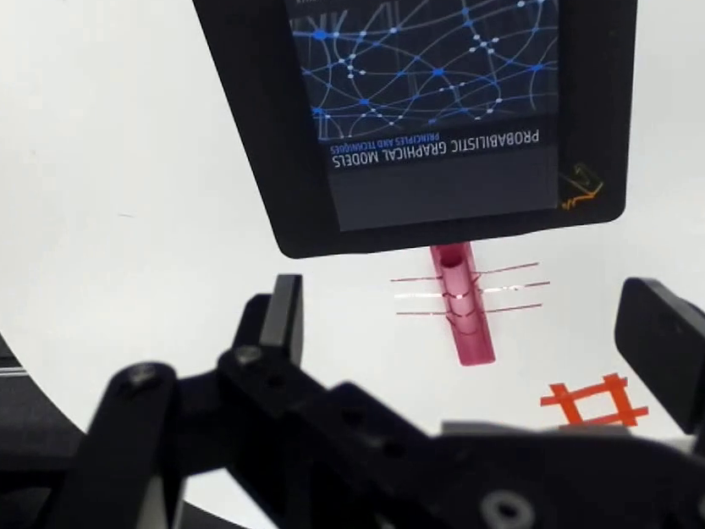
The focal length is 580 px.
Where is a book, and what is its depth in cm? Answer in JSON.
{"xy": [423, 24], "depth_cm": 45.3}
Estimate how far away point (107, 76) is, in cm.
56.2
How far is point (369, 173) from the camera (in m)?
0.531
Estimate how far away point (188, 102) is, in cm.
56.7
